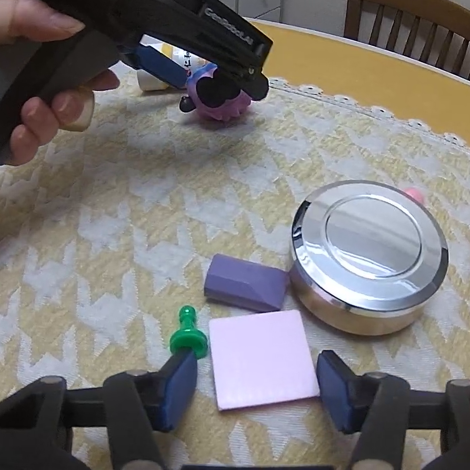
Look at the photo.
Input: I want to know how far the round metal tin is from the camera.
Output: Roughly 16.9 centimeters.
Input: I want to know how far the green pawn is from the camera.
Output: Roughly 16.1 centimeters.
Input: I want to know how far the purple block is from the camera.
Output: Roughly 18.1 centimeters.
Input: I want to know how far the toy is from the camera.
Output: Roughly 26.6 centimeters.
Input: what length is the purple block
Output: Roughly 3.8 centimeters.
